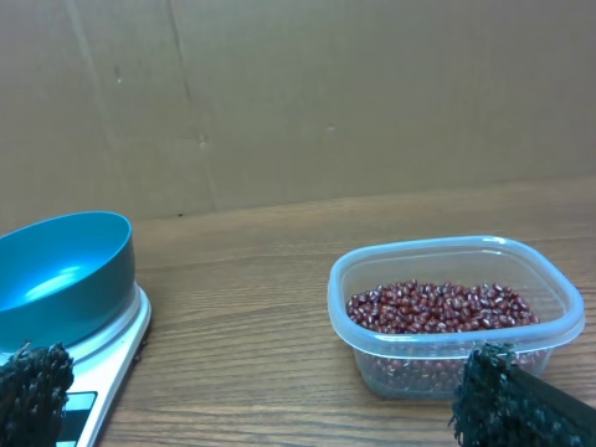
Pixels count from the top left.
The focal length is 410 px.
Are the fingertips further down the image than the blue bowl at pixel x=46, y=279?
yes
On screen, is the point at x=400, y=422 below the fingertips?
yes
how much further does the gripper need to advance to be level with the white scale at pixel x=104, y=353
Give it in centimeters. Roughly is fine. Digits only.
20
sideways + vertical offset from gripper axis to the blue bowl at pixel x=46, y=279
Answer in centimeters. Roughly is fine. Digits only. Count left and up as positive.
24, -16
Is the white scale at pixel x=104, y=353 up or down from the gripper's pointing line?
down
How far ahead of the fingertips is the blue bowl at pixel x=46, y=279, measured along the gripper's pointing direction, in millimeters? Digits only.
289
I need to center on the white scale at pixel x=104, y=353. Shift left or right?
left
